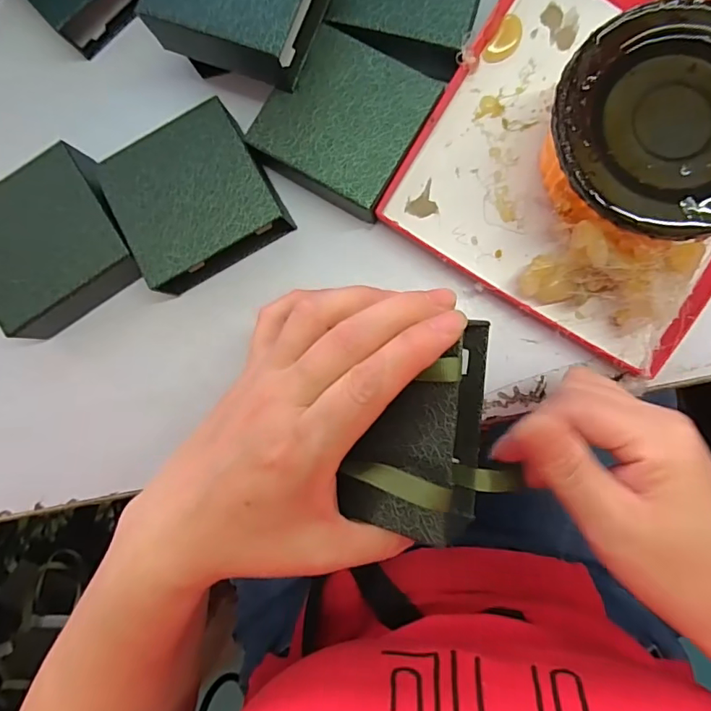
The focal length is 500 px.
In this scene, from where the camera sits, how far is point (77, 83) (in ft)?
1.178

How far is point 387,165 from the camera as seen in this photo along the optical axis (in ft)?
0.935

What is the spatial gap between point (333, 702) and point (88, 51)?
427 millimetres

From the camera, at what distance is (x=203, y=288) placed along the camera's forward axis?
33.7 cm

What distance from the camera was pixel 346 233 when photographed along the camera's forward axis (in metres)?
0.322

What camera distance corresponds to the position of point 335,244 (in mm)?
323

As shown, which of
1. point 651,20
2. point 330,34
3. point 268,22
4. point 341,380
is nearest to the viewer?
point 341,380

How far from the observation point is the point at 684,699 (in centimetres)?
22.2

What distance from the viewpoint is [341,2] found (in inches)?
11.30

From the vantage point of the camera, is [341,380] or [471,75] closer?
[341,380]

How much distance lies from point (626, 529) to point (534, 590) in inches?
6.72

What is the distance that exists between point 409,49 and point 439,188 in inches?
3.41

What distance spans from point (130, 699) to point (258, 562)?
0.116m

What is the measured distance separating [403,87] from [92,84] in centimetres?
24.1

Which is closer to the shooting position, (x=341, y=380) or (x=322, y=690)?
(x=341, y=380)

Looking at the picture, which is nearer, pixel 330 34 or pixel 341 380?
pixel 341 380

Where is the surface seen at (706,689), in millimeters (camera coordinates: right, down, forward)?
(153, 143, 228)

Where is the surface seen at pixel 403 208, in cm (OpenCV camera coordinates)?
(3.2, -9.7, 31.0)

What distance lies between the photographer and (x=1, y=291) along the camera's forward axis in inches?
12.34

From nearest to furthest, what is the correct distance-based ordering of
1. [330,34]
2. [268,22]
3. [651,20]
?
[651,20] < [268,22] < [330,34]

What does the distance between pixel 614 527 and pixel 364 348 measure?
12.5 cm

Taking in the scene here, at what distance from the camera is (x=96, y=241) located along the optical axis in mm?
303

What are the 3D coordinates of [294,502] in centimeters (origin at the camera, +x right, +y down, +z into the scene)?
(-2.4, 5.8, 21.0)
